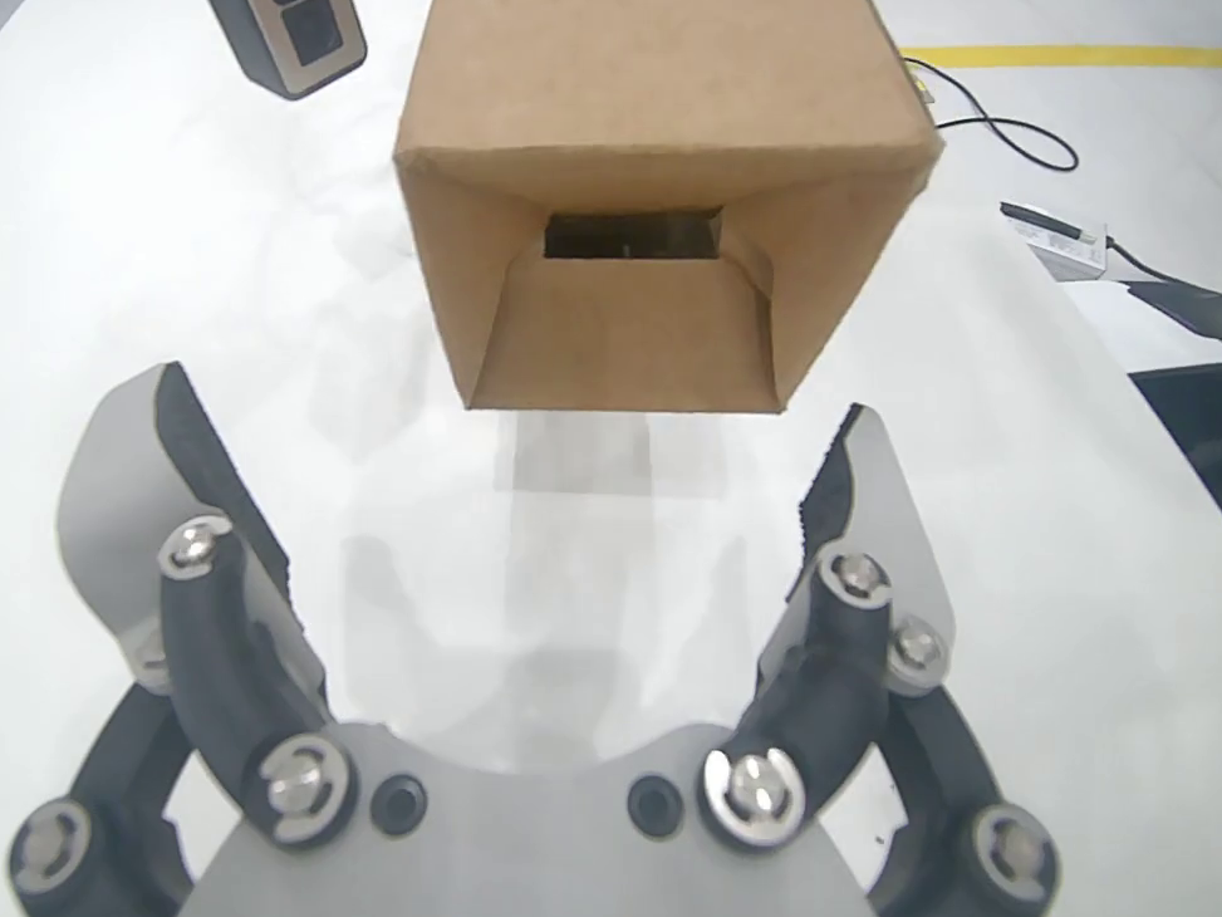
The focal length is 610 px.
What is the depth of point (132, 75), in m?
0.36
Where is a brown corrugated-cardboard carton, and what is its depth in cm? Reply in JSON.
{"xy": [665, 148], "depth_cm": 8.8}
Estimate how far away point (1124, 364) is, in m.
0.53
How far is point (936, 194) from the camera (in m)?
0.31
